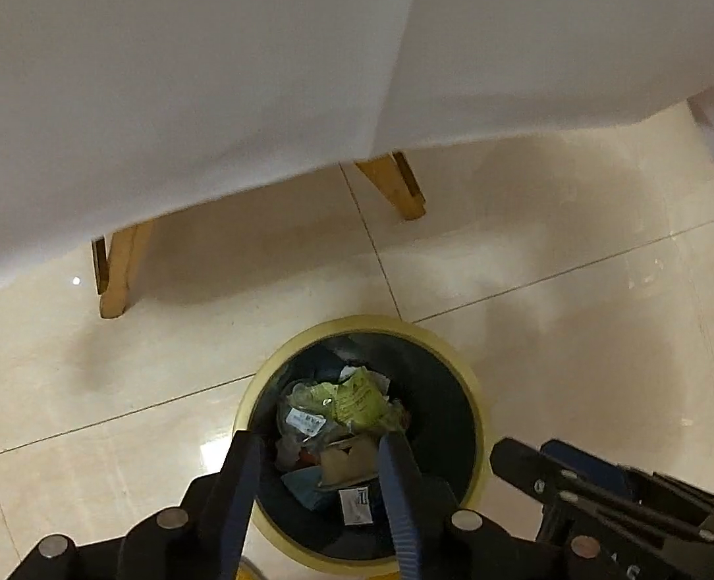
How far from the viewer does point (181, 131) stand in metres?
0.082

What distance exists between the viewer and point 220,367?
0.560 metres

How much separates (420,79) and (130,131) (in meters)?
0.070

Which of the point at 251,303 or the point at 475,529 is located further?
the point at 251,303

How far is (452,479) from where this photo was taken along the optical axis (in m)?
0.377

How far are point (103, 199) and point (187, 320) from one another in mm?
518

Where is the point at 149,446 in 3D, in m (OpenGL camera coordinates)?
(-0.305, -0.227, -0.511)

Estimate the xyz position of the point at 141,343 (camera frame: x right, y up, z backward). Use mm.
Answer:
(-324, -76, -548)

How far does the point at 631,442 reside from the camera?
63.6 centimetres

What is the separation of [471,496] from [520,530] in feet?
1.181

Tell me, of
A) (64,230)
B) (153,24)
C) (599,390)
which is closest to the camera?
(153,24)

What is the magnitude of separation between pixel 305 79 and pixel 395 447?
0.337 ft

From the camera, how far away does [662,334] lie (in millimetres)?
714

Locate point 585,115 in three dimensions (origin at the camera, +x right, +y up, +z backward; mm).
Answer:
(89, 69, -129)

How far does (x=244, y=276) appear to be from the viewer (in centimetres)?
60.1

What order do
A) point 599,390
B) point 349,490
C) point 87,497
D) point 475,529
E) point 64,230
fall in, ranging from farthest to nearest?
point 599,390 → point 87,497 → point 349,490 → point 64,230 → point 475,529

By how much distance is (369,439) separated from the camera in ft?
1.475

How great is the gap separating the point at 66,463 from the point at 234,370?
0.326 m

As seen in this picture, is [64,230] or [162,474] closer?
[64,230]

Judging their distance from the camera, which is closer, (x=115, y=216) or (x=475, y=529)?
(x=475, y=529)

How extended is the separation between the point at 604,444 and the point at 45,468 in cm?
99.2

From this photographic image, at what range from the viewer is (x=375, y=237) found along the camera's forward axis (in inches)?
25.63

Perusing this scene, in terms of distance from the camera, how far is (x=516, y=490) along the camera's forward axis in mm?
579
